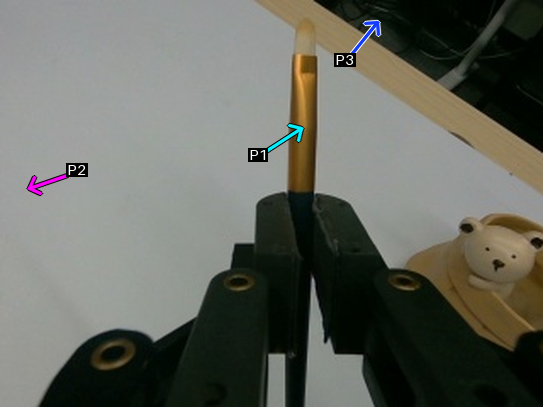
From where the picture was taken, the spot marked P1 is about 9 centimetres away.
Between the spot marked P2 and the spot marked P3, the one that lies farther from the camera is the spot marked P3.
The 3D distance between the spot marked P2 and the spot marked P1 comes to 24 centimetres.
